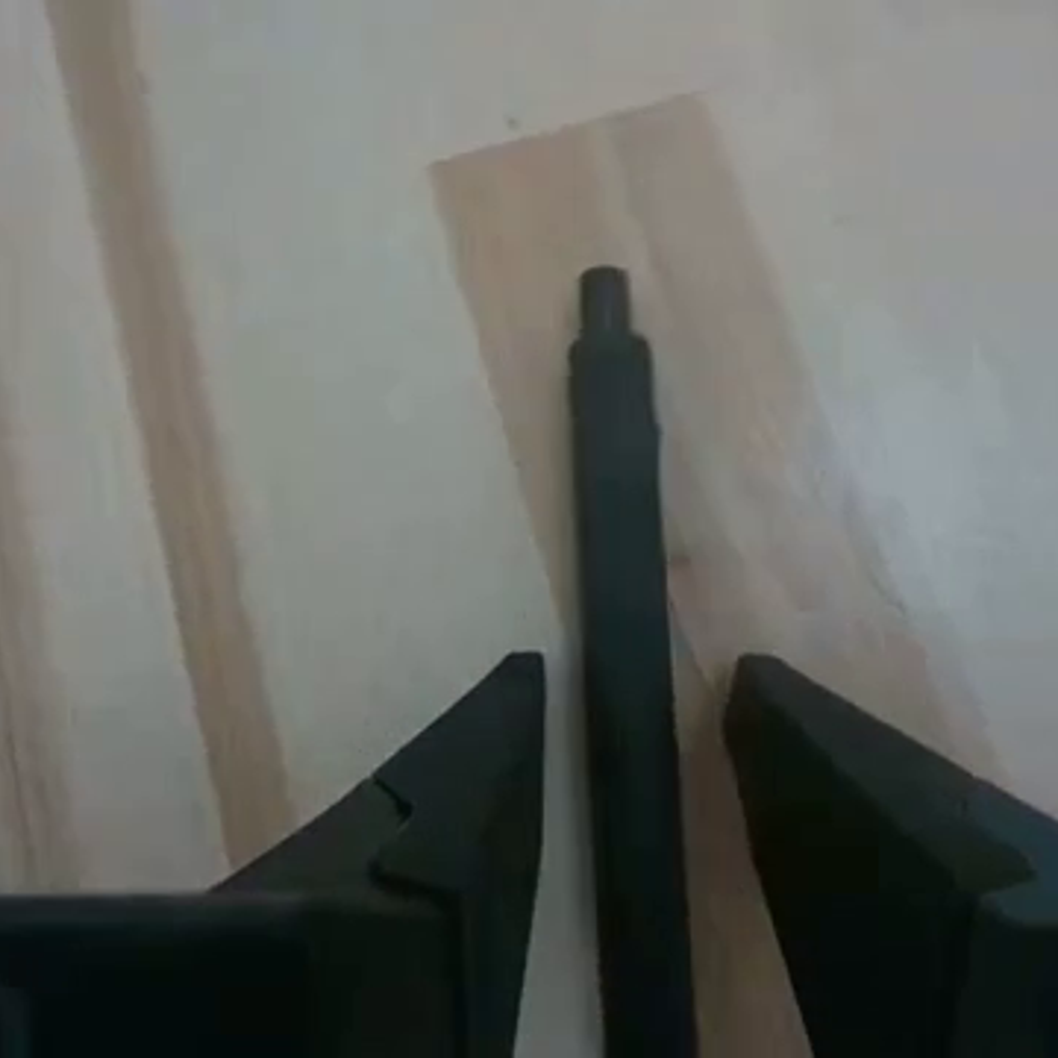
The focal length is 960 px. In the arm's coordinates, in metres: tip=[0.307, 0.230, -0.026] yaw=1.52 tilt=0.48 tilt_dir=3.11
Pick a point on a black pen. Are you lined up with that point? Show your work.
Black pen: pixel (624, 592)
Going straight down, the gripper lands at: (644, 697)
Gap right in the picture ≈ -0.004 m
Gap up in the picture ≈ 0.012 m
Picture right, in the arm's axes = (cos(yaw), sin(yaw)) = (cos(1.52), sin(1.52)) = (0.051, 0.999)
Picture up, in the arm's axes = (-sin(yaw), cos(yaw)) = (-0.999, 0.051)
Move = gap right × picture right + gap up × picture up = -0.004 × (0.051, 0.999) + 0.012 × (-0.999, 0.051) = (-0.012, -0.003) m
Target = tip + move = (0.307, 0.230) + (-0.012, -0.003) = (0.295, 0.227) m
Length of the move = √((-0.012)² + (-0.003)²) = 0.012 m
Lined up (within 0.02 m)? 0.012 < 0.02, so yes
